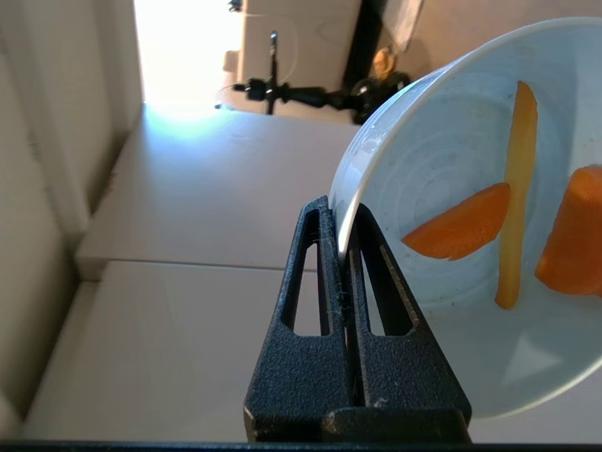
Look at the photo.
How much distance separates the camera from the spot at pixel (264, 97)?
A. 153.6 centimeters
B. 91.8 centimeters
A
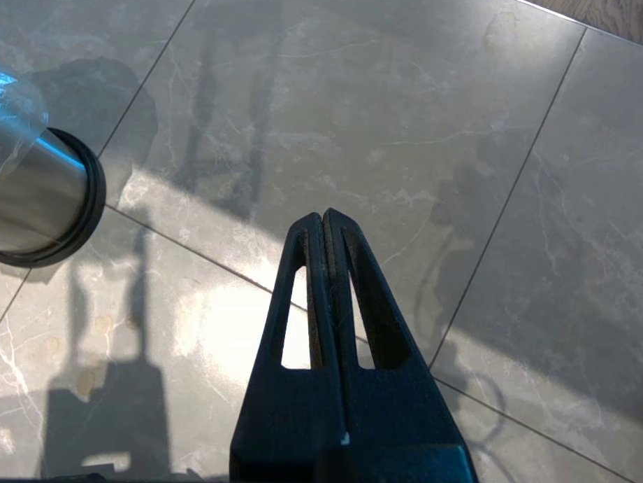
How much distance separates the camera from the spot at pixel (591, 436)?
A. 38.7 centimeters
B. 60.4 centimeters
B
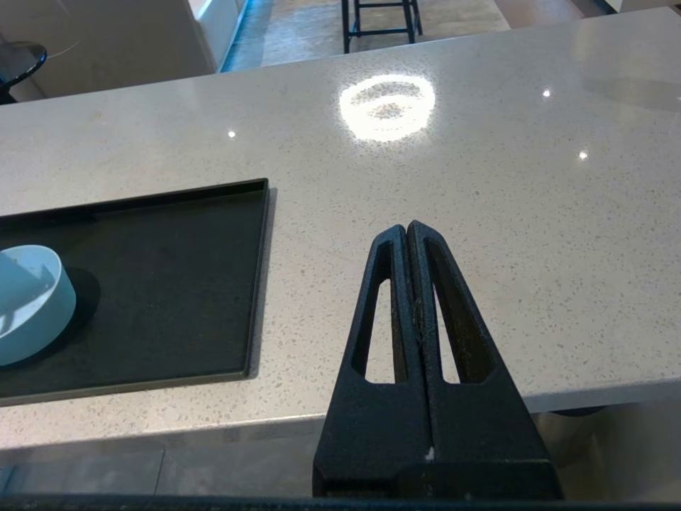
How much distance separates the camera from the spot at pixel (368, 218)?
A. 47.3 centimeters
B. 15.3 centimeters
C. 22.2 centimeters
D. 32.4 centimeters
A
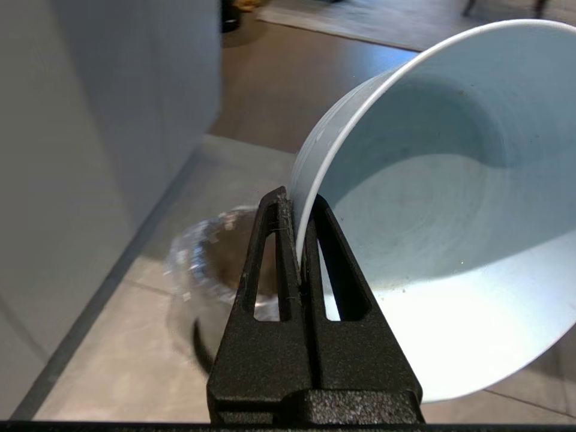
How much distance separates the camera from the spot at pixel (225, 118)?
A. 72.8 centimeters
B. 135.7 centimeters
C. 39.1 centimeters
B
